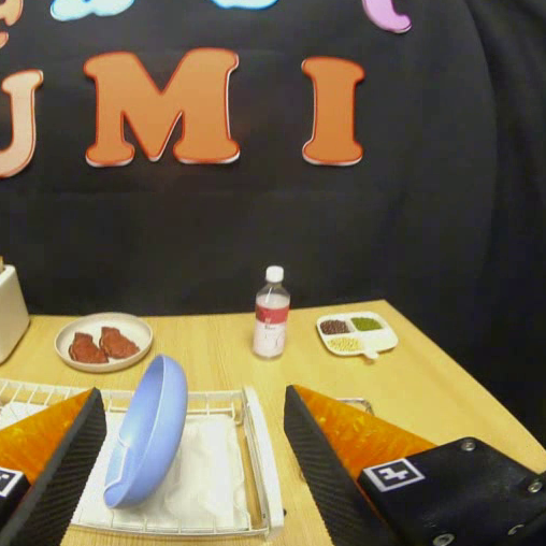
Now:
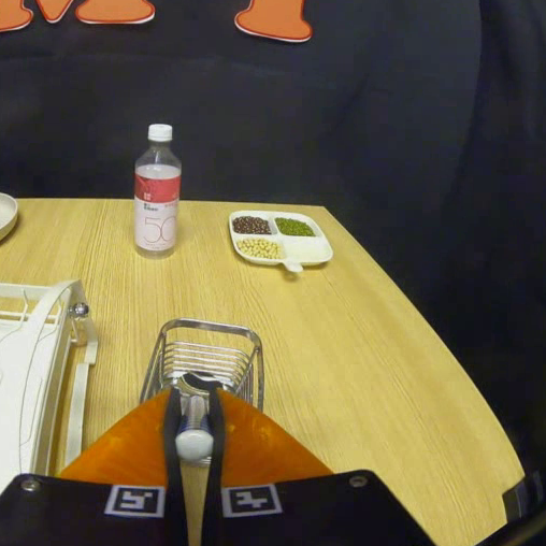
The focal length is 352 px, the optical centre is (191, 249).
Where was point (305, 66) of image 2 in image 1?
[359, 182]
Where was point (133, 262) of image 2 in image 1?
[255, 366]
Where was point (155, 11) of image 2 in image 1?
[239, 149]
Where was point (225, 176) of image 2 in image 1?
[305, 287]
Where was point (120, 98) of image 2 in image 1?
[216, 228]
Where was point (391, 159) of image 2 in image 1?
[433, 250]
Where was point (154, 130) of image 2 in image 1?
[270, 273]
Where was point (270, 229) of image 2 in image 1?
[348, 328]
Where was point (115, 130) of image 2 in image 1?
[213, 256]
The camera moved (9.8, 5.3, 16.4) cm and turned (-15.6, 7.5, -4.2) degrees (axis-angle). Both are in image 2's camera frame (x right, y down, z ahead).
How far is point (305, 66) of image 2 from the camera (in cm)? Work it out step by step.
Match in image 1: (359, 182)
Lens distortion: too large to triangulate
Estimated depth ≈ 56.9 cm
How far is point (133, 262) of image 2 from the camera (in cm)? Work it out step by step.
Match in image 1: (255, 366)
Lens distortion: too large to triangulate
Estimated depth ≈ 43.7 cm
